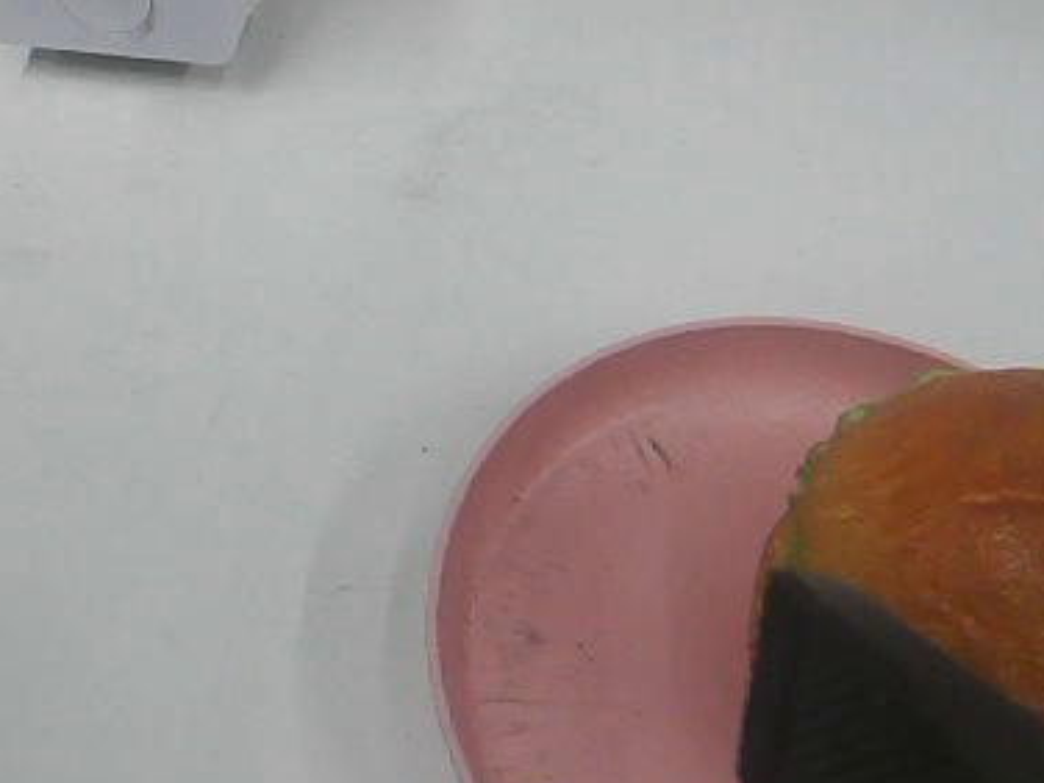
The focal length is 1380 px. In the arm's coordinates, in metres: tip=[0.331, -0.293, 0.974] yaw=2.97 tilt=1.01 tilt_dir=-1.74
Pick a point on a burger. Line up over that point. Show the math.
Burger: at (1017, 556)
Spot straight below the gripper: below the picture
Error right in the picture ≈ 0.137 m
Error up in the picture ≈ 0.083 m
Picture right, in the arm's axes = (cos(yaw), sin(yaw)) = (cos(2.97), sin(2.97)) = (-0.985, 0.171)
Picture up, in the arm's axes = (-sin(yaw), cos(yaw)) = (-0.171, -0.985)
Move = error right · picture right + error up · picture up = 0.137 · (-0.985, 0.171) + 0.083 · (-0.171, -0.985) = (-0.149, -0.058) m
New position = tip + move = (0.331, -0.293) + (-0.149, -0.058) = (0.182, -0.351) m
Distance to move = √((-0.149)² + (-0.058)²) = 0.160 m
Lined up before the move (within 0.02 m)? 0.160 ≥ 0.02, so no
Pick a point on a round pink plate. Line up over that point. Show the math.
Round pink plate: at (603, 620)
Spot straight below the gripper: below the picture
Error right in the picture ≈ 0.074 m
Error up in the picture ≈ 0.115 m
Picture right, in the arm's axes = (cos(yaw), sin(yaw)) = (cos(2.97), sin(2.97)) = (-0.985, 0.171)
Picture up, in the arm's axes = (-sin(yaw), cos(yaw)) = (-0.171, -0.985)
Move = error right · picture right + error up · picture up = 0.074 · (-0.985, 0.171) + 0.115 · (-0.171, -0.985) = (-0.093, -0.101) m
New position = tip + move = (0.331, -0.293) + (-0.093, -0.101) = (0.238, -0.394) m
Distance to move = √((-0.093)² + (-0.101)²) = 0.137 m
Lined up before the move (within 0.02 m)? 0.137 ≥ 0.02, so no
